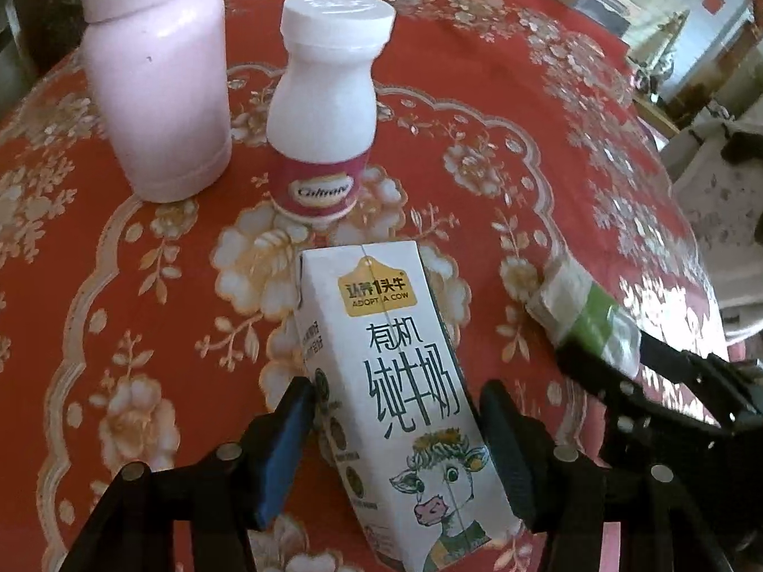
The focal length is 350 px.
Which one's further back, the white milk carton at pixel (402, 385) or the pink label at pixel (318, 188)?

pink label

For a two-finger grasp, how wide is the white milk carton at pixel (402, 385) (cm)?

5

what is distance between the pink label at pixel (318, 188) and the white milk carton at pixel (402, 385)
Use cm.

9

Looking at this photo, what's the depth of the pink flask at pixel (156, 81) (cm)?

9

